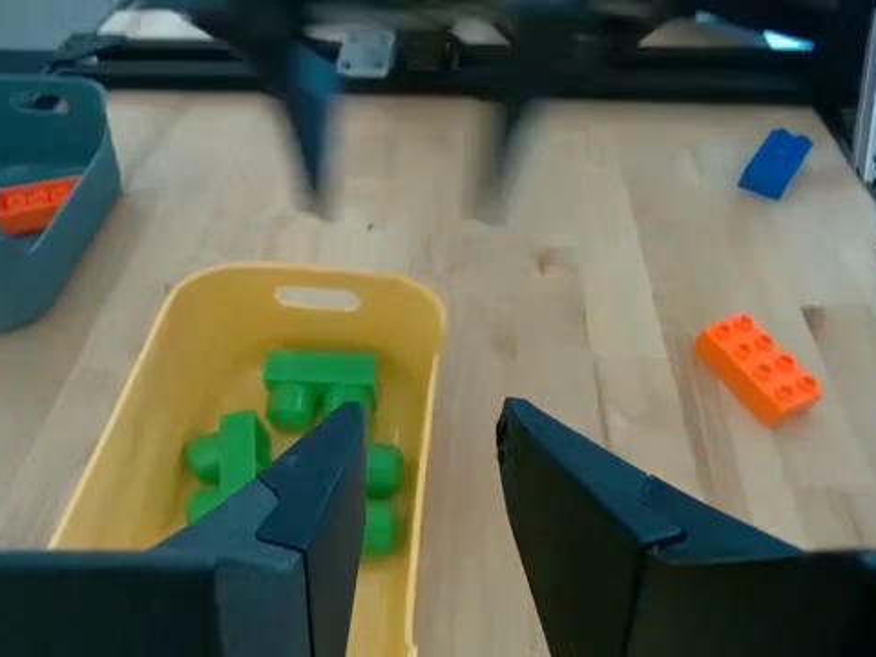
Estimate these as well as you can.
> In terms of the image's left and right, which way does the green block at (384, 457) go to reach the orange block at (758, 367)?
Right.
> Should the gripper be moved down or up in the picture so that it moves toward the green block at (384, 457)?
Down.
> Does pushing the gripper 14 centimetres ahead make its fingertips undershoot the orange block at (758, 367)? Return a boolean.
True
